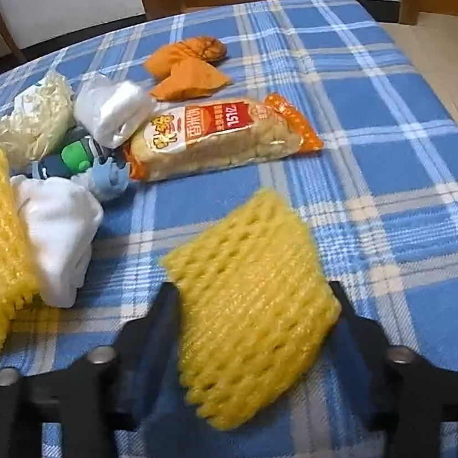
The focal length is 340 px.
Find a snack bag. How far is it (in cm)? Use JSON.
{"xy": [227, 132], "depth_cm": 16.6}
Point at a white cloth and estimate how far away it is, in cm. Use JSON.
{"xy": [110, 109], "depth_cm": 16.1}
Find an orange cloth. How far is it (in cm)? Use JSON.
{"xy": [209, 49], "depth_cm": 23.7}
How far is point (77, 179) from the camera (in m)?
0.158
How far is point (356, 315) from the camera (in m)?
0.096
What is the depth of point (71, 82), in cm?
28.4
